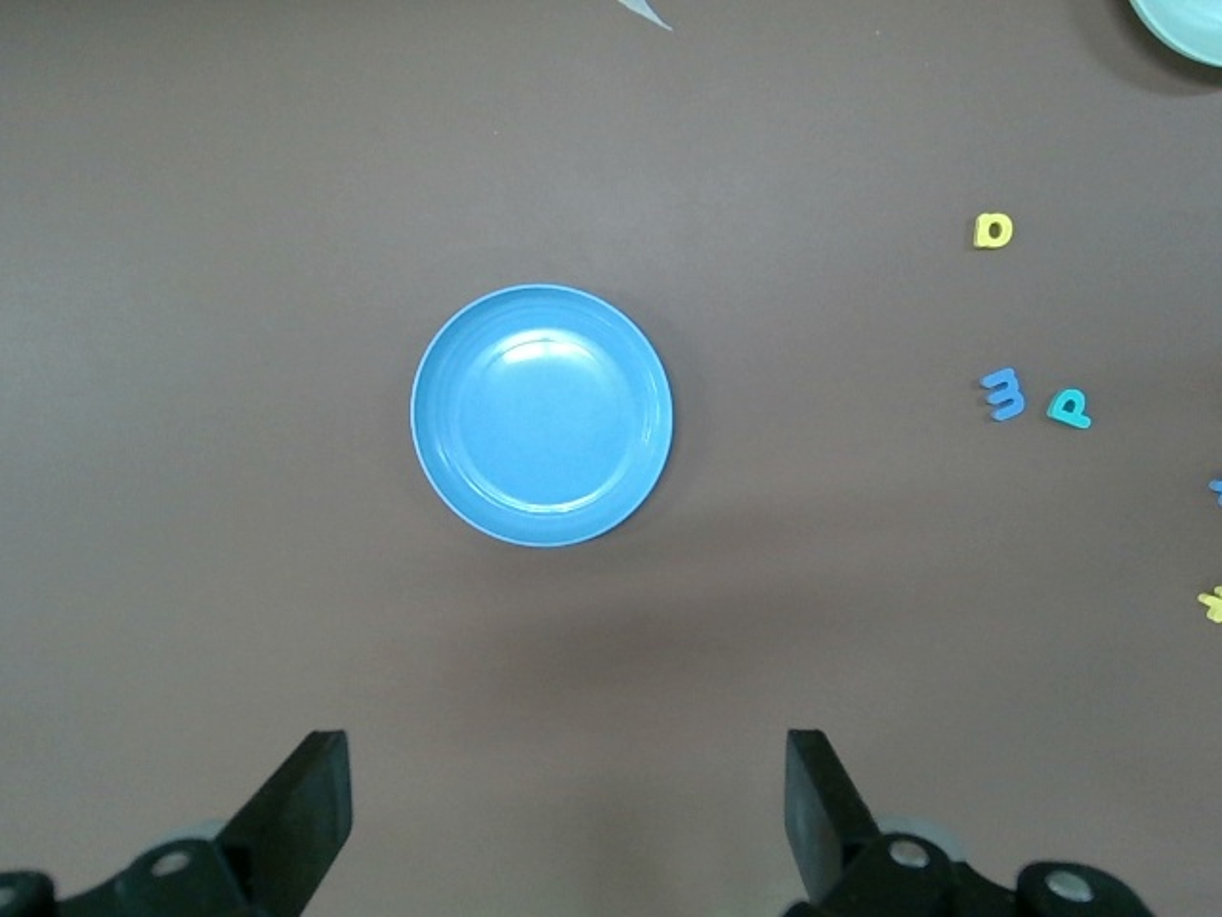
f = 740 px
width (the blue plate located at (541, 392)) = 19.5 centimeters
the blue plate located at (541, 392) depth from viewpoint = 57.1 centimeters
